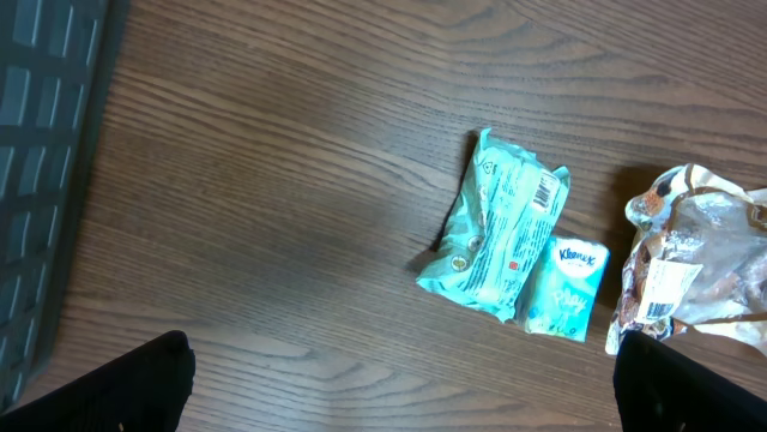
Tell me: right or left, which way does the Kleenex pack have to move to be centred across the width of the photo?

Left.

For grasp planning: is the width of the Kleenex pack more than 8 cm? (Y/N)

N.

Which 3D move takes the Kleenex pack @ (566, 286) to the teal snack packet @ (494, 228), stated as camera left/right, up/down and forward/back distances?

Left: 4.9 cm, up: 4.0 cm, forward: 0.5 cm.

